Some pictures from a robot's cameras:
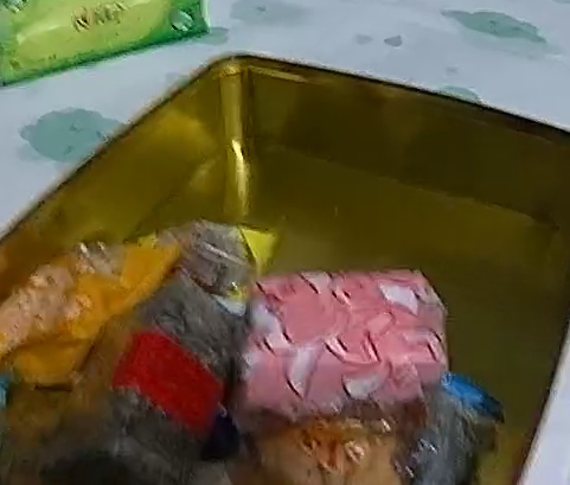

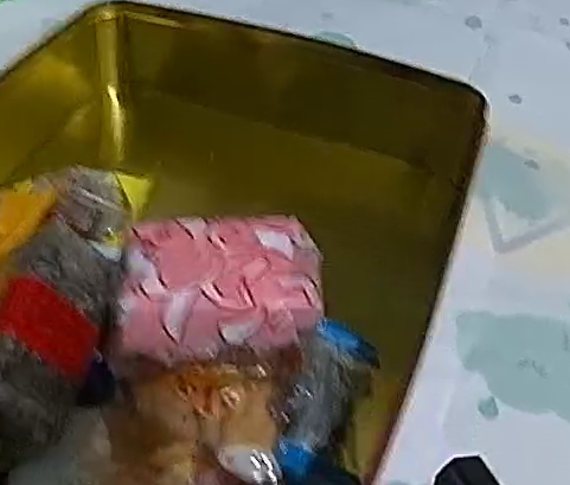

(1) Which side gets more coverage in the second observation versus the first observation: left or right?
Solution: Right.
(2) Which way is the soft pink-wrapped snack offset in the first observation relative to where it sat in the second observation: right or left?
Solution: Right.
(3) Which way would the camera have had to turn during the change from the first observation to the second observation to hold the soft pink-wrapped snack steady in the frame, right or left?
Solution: Left.
